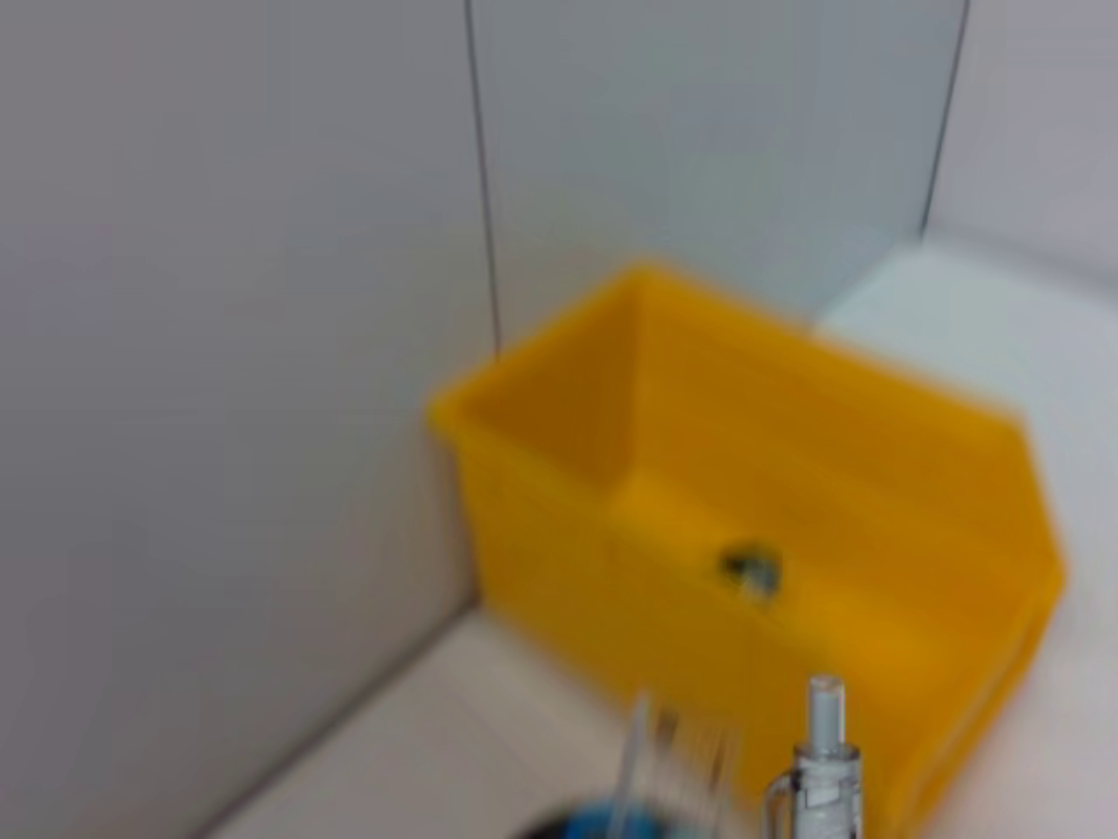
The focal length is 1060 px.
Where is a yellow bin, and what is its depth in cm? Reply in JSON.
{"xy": [669, 429], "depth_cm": 53.0}
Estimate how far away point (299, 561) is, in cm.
41.0
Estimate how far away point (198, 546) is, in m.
0.370
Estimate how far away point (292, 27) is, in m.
0.317
